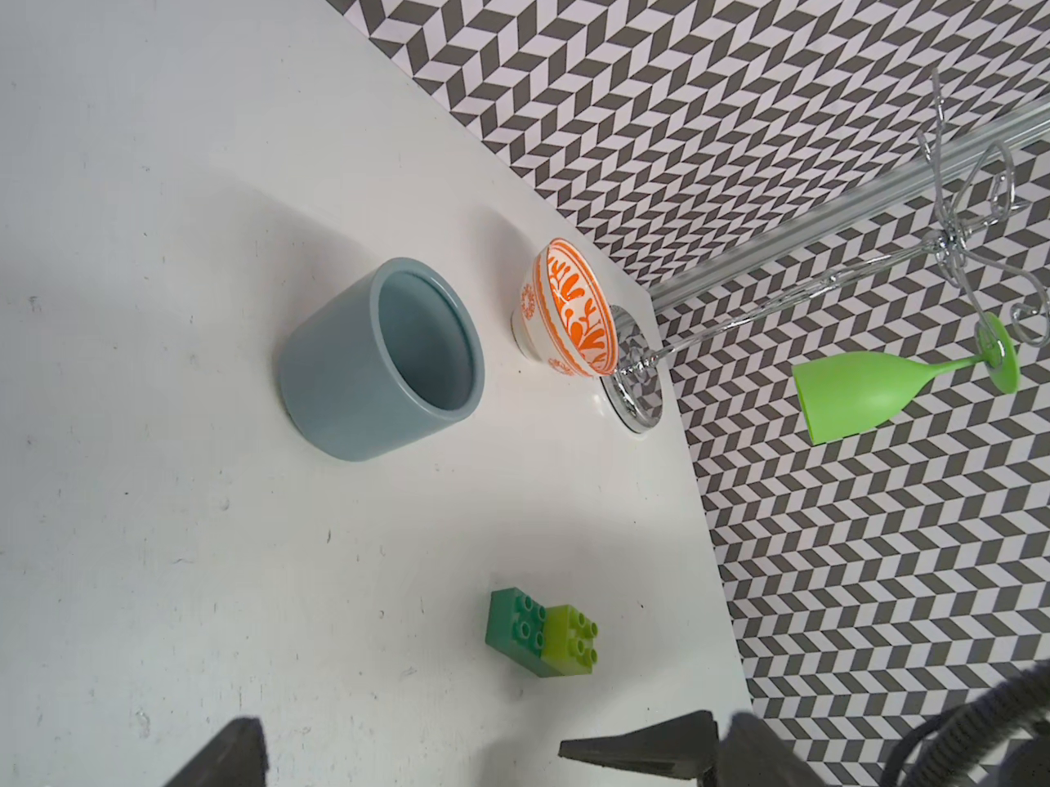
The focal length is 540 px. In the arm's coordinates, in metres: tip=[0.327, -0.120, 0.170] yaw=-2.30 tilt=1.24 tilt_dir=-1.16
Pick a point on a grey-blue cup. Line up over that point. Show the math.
Grey-blue cup: at (382, 362)
Spot straight below the gripper: (105, 756)
Error right in the picture: about 0.036 m
Error up in the picture: about 0.134 m
Picture right, in the arm's axes = (cos(yaw), sin(yaw)) = (cos(-2.30), sin(-2.30)) = (-0.666, -0.746)
Picture up, in the arm's axes = (-sin(yaw), cos(yaw)) = (0.746, -0.666)
Move = error right * picture right + error up * picture up = 0.036 * (-0.666, -0.746) + 0.134 * (0.746, -0.666) = (0.076, -0.116) m
Goal = tip + move = (0.327, -0.120) + (0.076, -0.116) = (0.403, -0.236) m
Length of the move = sqrt(0.076^2 + (-0.116)^2) = 0.139 m
Lined up before the move (within 0.02 m)? 0.139 >= 0.02, so no
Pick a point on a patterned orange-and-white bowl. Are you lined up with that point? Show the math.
Patterned orange-and-white bowl: at (557, 328)
Spot straight below the gripper: (105, 756)
Error right in the picture: about 0.215 m
Error up in the picture: about 0.277 m
Picture right, in the arm's axes = (cos(yaw), sin(yaw)) = (cos(-2.30), sin(-2.30)) = (-0.666, -0.746)
Picture up, in the arm's axes = (-sin(yaw), cos(yaw)) = (0.746, -0.666)
Move = error right * picture right + error up * picture up = 0.215 * (-0.666, -0.746) + 0.277 * (0.746, -0.666) = (0.063, -0.345) m
Goal = tip + move = (0.327, -0.120) + (0.063, -0.345) = (0.390, -0.465) m
Length of the move = sqrt(0.063^2 + (-0.345)^2) = 0.351 m
Lined up (within 0.02 m)? 0.351 >= 0.02, so no
